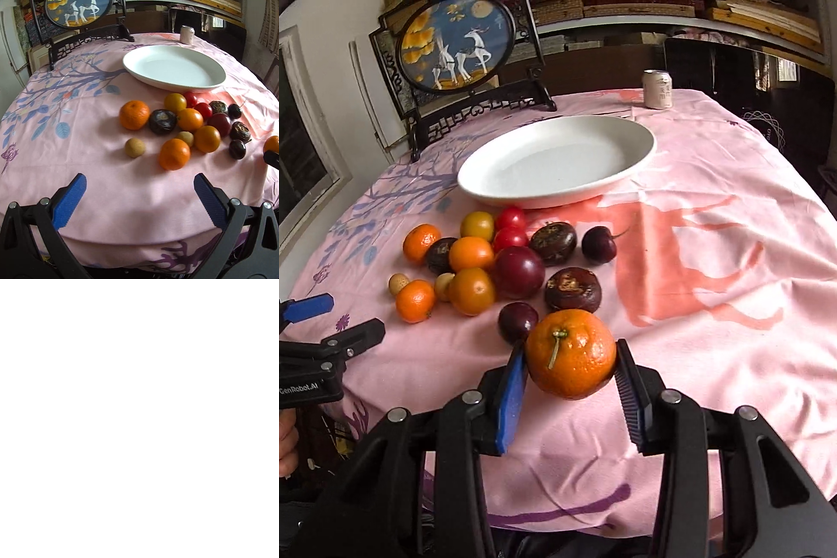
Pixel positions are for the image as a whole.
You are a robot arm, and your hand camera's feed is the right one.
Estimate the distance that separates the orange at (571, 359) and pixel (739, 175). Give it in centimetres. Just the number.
29

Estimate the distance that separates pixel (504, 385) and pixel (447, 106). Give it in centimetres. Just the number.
72

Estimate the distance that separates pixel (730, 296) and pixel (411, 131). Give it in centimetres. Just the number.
74

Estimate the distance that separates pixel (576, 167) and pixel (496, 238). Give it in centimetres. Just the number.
16

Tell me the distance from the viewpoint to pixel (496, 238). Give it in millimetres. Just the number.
216

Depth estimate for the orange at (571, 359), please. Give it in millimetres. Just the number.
96

